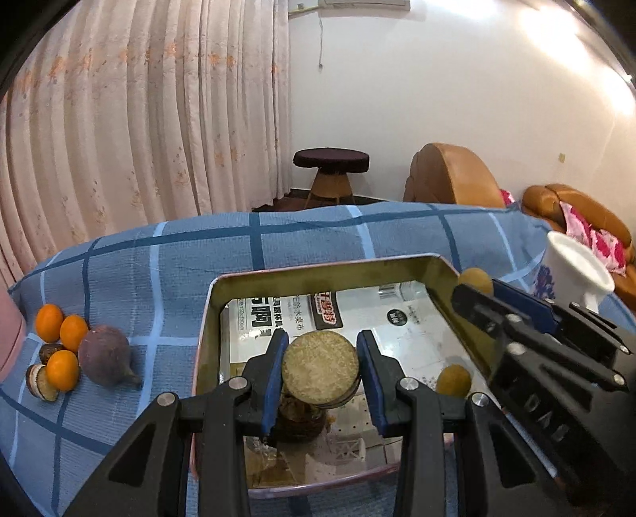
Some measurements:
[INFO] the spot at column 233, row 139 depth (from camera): 145.5 centimeters
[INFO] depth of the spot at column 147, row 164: 86.6 centimeters
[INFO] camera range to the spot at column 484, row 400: 6.1 centimeters
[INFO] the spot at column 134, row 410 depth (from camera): 12.1 centimeters
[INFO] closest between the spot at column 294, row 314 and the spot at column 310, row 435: the spot at column 310, row 435
